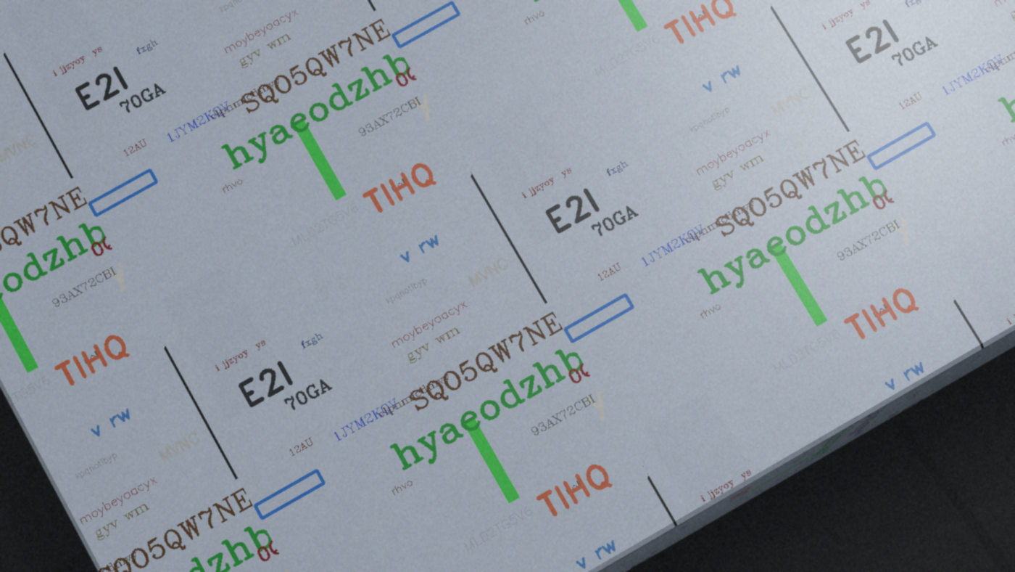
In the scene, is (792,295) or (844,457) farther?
(844,457)

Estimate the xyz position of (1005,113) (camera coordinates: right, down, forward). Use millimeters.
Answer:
(92, -32, 415)

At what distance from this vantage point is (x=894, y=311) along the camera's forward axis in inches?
16.09

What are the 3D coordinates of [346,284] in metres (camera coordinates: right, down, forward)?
(-0.030, 0.000, 0.412)

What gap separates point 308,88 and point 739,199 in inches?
3.27

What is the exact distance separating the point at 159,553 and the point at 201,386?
0.102 ft

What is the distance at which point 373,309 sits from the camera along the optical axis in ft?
1.349

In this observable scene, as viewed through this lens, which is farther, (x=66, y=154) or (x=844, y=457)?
(x=844, y=457)

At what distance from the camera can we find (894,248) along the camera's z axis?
41.1 centimetres

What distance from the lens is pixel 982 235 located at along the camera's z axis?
411mm

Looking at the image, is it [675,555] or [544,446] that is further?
[675,555]

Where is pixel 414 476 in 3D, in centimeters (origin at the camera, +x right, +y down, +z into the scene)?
(-1.7, 3.4, 40.5)

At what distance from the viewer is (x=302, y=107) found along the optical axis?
16.49 inches

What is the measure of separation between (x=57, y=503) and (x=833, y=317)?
167 millimetres

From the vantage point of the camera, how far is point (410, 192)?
1.362ft

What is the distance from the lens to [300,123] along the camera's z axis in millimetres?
418

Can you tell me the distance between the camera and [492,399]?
40.7cm

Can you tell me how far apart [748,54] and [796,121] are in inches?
0.61

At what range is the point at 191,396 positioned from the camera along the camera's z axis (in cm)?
40.9

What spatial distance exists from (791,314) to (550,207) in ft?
0.158

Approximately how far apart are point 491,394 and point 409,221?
0.036 metres
